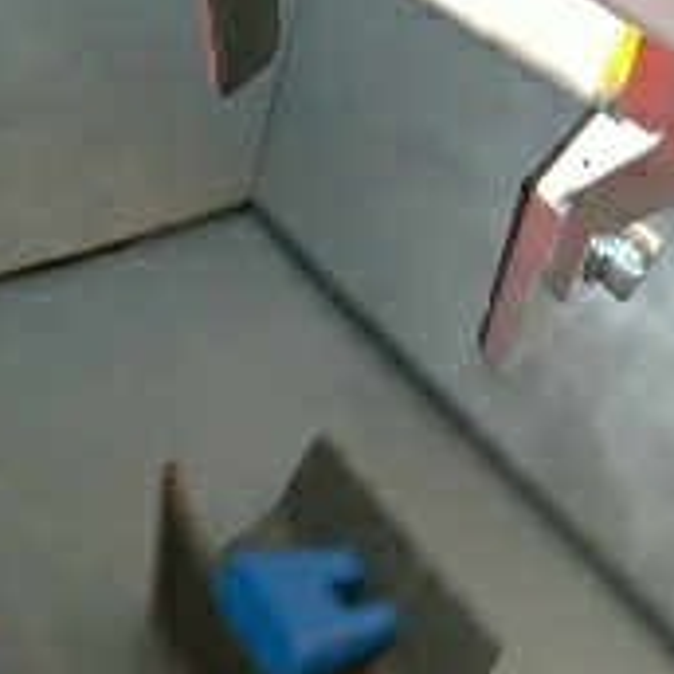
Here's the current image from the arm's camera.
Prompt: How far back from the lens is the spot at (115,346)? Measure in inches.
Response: 15.1 in.

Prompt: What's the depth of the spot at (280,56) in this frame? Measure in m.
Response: 0.549 m.

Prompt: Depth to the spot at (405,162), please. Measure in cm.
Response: 48.5 cm.

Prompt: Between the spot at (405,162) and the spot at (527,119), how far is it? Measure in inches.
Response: 3.7 in.

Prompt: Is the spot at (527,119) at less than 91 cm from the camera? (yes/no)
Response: Yes.

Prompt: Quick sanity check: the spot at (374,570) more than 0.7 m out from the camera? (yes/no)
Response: No.

